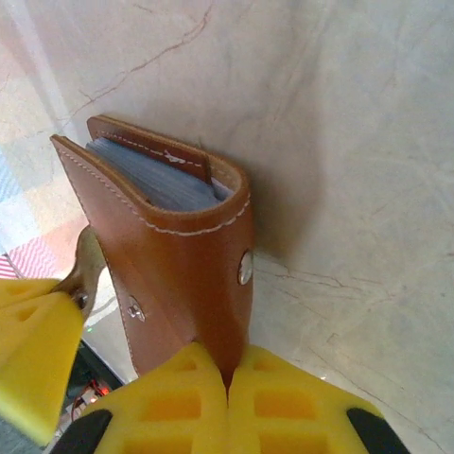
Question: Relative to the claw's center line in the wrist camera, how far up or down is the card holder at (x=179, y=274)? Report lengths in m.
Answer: 0.032 metres up

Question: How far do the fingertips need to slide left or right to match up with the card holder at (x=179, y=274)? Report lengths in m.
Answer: 0.010 metres to the left

